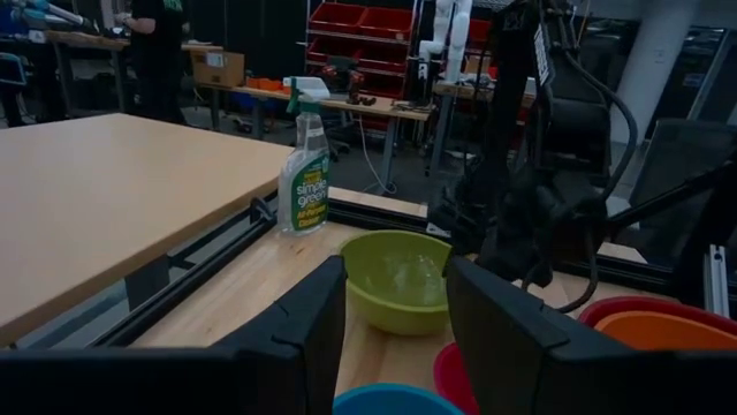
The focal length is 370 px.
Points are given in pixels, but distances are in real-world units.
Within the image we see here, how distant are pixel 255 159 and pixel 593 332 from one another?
95.7 centimetres

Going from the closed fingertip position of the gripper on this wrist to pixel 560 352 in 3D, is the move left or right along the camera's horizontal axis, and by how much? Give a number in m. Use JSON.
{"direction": "right", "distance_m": 0.020}

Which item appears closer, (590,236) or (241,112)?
(590,236)

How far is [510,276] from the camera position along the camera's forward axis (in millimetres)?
418

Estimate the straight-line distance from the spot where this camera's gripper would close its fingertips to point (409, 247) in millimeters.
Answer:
452

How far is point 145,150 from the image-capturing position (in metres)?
0.92

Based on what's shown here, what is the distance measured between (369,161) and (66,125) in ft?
9.21

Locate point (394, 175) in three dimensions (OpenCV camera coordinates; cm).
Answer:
(21.8, -32.7, 349.4)

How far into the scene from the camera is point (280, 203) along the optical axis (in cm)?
67.1

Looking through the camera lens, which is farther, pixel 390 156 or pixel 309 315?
pixel 390 156

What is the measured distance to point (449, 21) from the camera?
93.14 inches

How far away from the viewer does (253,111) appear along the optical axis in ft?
10.77

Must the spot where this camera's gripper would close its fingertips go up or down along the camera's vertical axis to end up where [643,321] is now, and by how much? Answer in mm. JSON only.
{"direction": "down", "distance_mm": 99}

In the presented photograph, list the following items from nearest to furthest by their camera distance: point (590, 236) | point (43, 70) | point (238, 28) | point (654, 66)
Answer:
point (590, 236) → point (43, 70) → point (238, 28) → point (654, 66)

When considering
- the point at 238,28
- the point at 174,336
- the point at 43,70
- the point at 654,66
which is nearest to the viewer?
the point at 174,336

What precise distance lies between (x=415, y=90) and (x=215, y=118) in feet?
5.89

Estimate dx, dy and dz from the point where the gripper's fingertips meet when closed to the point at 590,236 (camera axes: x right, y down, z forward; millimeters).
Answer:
(199, 6, 244)

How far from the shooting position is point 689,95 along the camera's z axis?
4470 millimetres

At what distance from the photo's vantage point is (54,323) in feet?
1.38

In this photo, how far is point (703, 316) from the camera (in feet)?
1.31

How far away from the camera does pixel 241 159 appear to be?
93.5 cm

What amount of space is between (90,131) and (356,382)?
1.05 m

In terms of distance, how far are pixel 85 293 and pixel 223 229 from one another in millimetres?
233

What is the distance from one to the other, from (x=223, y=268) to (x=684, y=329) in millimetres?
589

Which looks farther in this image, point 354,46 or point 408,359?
point 354,46

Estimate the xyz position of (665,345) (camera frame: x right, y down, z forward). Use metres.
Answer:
(0.311, 0.142, 0.390)

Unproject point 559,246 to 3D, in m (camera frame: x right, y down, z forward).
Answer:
(0.183, 0.034, 0.360)
